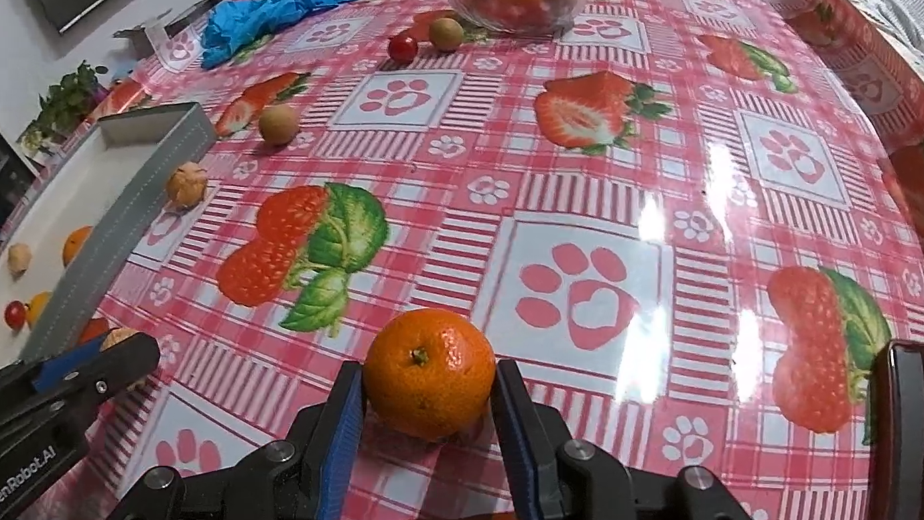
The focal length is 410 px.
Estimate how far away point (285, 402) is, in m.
0.147
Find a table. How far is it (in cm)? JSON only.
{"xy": [672, 94], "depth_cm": 20.6}
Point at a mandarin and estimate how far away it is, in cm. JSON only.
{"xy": [429, 382], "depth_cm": 10.2}
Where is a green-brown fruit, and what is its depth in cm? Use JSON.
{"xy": [445, 33], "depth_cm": 26.2}
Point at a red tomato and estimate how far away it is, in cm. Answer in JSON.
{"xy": [402, 47], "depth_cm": 26.6}
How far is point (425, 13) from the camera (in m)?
0.334
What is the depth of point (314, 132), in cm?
24.8
